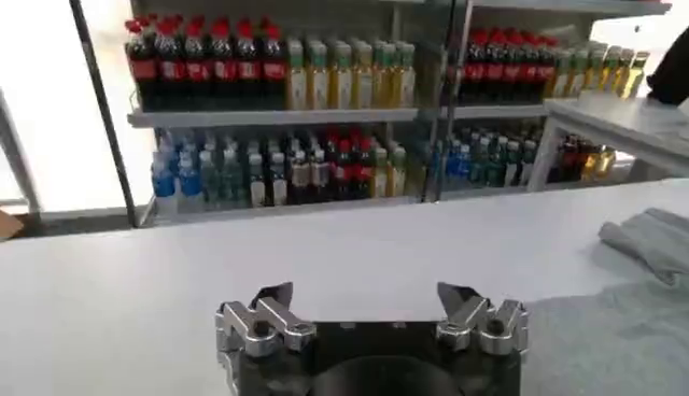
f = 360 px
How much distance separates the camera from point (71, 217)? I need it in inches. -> About 67.5 inches.
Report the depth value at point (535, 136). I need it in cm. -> Around 147.6 centimetres.
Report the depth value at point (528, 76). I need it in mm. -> Around 1280 millimetres.
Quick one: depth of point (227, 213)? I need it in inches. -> 46.7 inches or so.
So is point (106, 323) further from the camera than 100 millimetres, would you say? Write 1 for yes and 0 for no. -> 1
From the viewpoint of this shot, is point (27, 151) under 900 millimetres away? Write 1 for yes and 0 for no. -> 0
